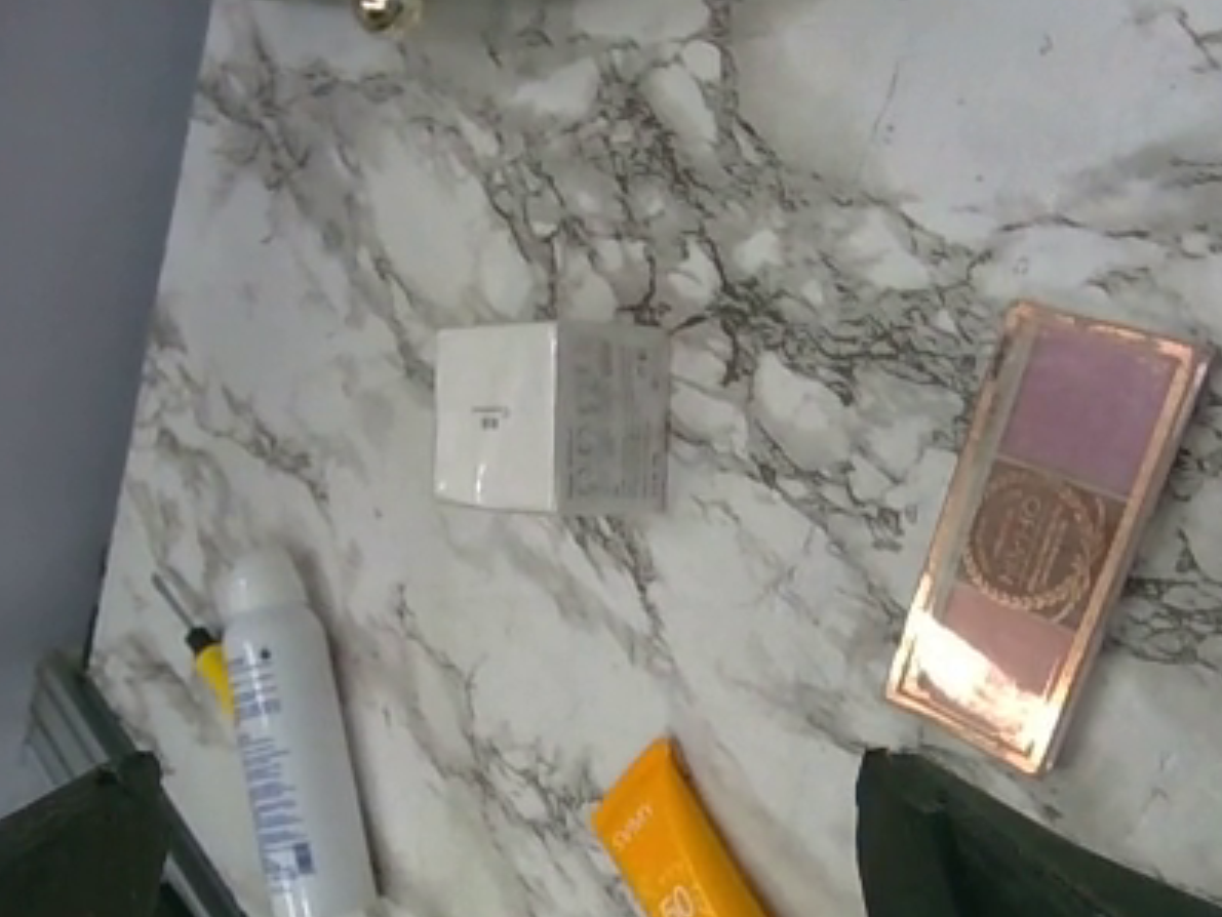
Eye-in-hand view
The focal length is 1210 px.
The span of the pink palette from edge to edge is 5 cm.
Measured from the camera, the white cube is 34 cm away.
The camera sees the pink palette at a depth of 27 cm.
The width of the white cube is 7 cm.
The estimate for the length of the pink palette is 10 cm.
